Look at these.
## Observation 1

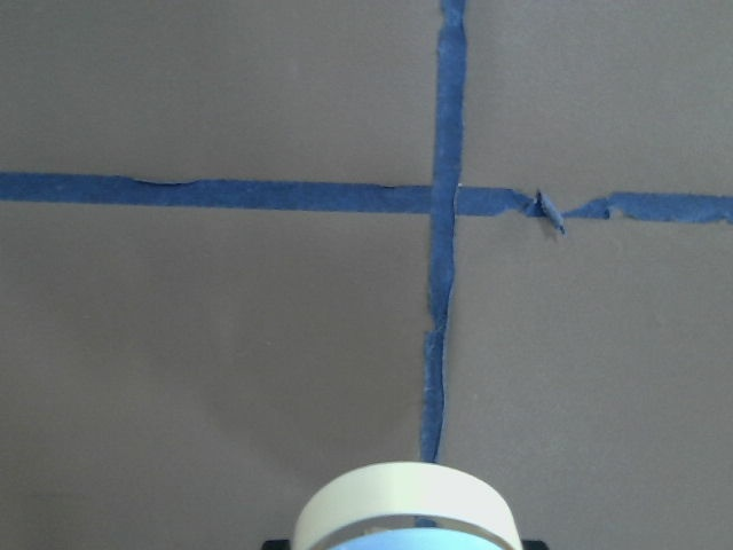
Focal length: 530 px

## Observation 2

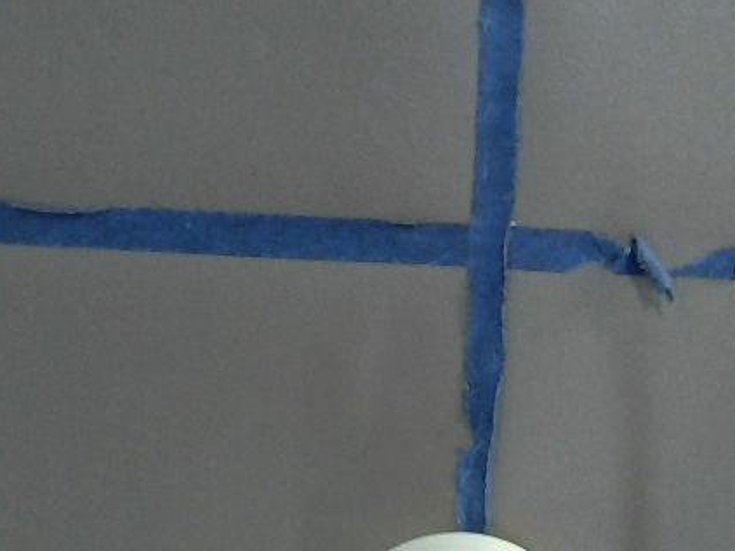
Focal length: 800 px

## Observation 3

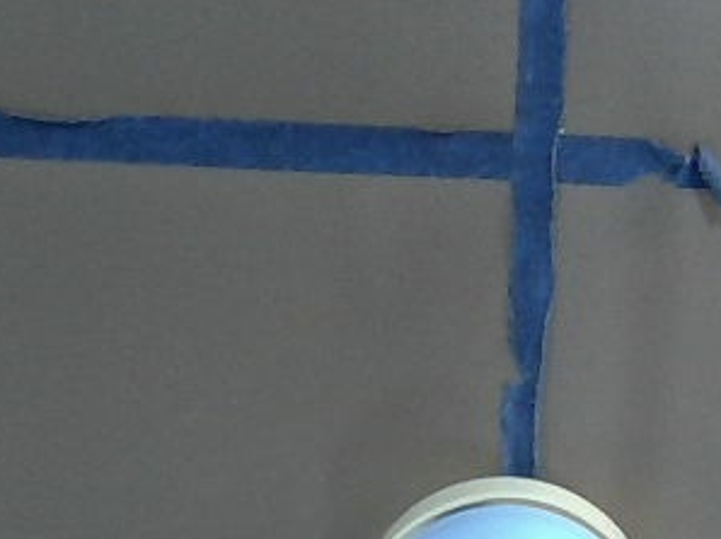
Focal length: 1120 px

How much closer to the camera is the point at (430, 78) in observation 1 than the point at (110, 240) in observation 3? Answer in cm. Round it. 6 cm
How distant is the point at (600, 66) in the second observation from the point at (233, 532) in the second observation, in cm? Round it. 14 cm
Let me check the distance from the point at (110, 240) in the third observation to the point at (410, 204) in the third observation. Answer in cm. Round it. 6 cm
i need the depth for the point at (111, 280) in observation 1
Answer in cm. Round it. 19 cm
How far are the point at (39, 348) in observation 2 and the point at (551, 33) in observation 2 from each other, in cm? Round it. 14 cm
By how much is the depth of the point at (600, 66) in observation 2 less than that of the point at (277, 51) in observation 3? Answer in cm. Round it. 5 cm
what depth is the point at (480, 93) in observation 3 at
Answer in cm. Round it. 23 cm
